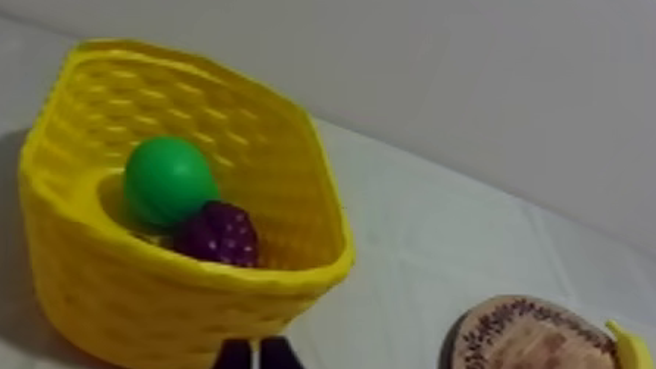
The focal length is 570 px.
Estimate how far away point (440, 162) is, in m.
0.72
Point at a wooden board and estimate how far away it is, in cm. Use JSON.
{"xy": [534, 366], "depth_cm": 40.8}
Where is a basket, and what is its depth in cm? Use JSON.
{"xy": [146, 305], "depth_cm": 26.1}
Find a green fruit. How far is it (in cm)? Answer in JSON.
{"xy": [169, 185], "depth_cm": 40.0}
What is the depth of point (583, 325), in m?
0.48
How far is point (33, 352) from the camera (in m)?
0.31
